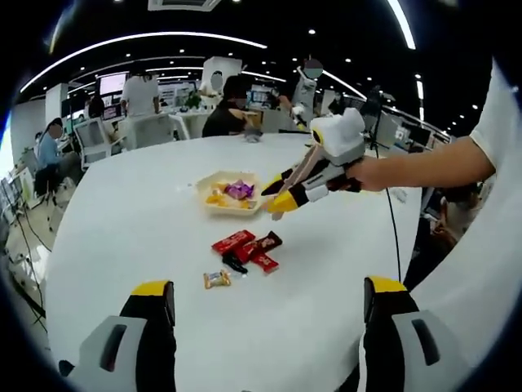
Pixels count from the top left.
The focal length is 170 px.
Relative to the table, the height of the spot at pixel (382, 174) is 19.1 centimeters.
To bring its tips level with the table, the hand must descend 14.9 centimeters.
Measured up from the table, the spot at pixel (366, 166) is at 19.4 centimeters.
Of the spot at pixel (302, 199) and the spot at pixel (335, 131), the spot at pixel (302, 199) is lower.
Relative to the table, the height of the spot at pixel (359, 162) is 19.7 centimeters.
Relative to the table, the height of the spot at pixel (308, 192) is 14.3 centimeters.
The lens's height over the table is 25.8 centimeters.
